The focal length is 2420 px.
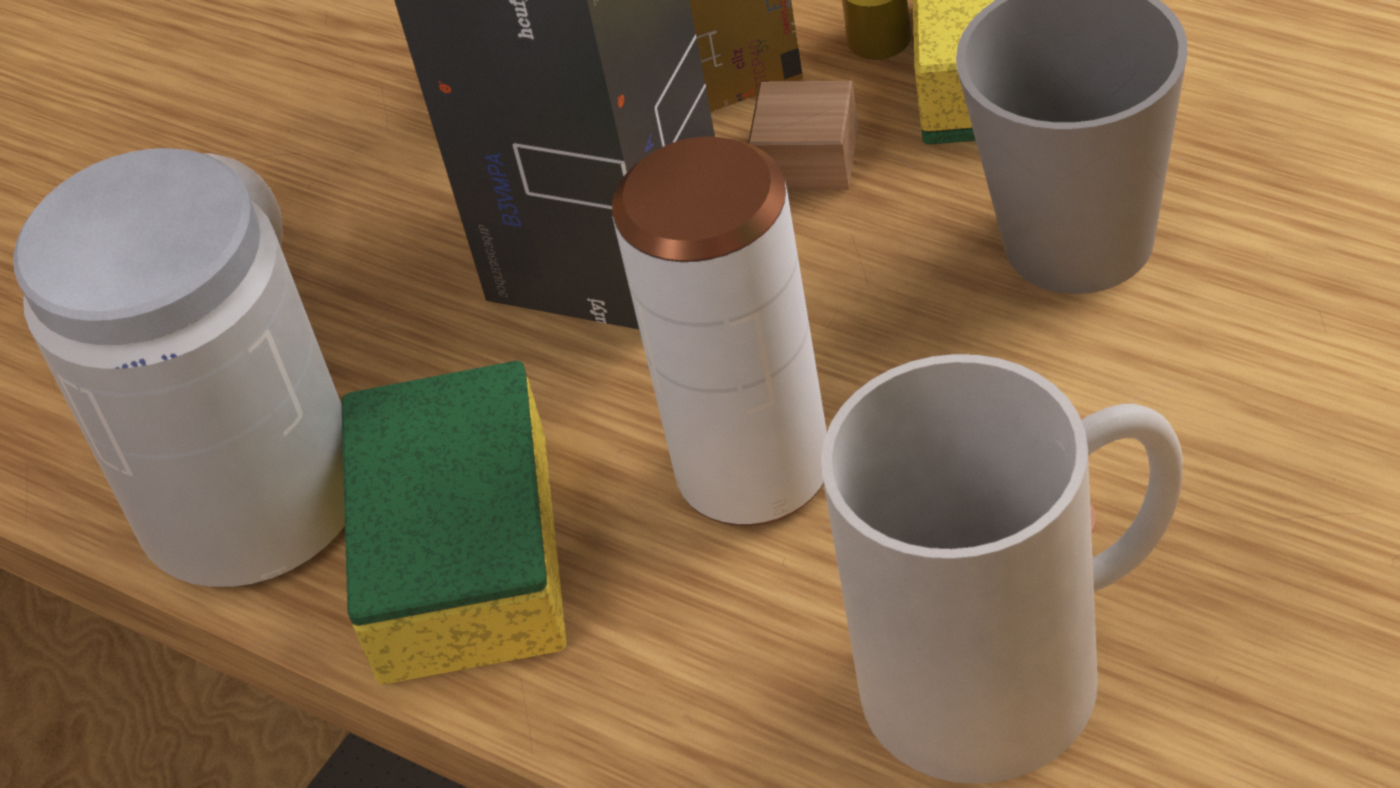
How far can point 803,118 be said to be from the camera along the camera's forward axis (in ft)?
2.965

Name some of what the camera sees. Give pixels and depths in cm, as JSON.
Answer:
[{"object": "jar", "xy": [187, 363], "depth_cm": 74.0}, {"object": "sponge", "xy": [449, 524], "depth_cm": 77.8}]

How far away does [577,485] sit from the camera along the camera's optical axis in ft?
2.734

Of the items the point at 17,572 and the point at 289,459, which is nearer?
the point at 289,459

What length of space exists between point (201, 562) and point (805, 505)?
7.98 inches

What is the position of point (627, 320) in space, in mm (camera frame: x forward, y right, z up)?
(876, -26, 27)

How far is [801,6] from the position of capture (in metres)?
0.986

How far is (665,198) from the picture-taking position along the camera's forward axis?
726 millimetres

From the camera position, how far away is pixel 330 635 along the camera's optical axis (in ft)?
2.643

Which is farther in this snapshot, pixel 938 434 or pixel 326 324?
pixel 326 324

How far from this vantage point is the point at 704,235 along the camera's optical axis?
2.339ft

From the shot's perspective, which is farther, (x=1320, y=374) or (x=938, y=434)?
(x=1320, y=374)

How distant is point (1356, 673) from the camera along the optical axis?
0.738m

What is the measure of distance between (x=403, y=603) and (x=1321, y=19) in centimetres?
43.1

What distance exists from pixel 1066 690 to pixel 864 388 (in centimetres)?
10.9

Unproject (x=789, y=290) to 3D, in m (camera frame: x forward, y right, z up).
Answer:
(0.742, 0.027, 0.032)

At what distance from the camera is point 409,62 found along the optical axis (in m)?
0.999

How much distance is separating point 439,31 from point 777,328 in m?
0.156
